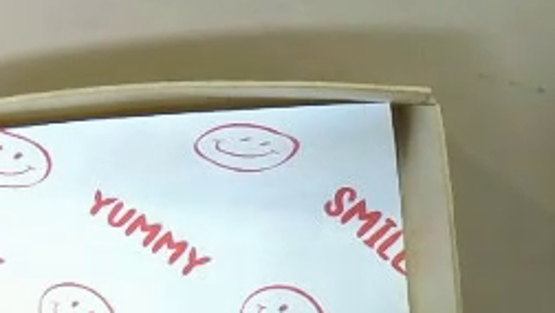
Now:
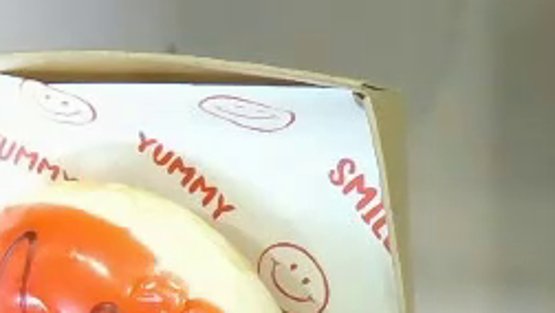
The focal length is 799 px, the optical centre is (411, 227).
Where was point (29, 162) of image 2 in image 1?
moved
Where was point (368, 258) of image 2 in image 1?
moved
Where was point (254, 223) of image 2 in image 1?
moved
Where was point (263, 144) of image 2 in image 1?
moved
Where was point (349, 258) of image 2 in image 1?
moved
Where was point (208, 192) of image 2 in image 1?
moved
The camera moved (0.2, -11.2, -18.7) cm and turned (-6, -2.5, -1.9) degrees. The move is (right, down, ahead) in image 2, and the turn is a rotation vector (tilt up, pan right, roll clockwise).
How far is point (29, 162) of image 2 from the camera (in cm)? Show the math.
Same point in image 1: it moved, so can't triangulate
Estimated depth: about 13.7 cm
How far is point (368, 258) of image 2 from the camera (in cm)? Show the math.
Same point in image 1: it moved, so can't triangulate
Estimated depth: about 14.0 cm
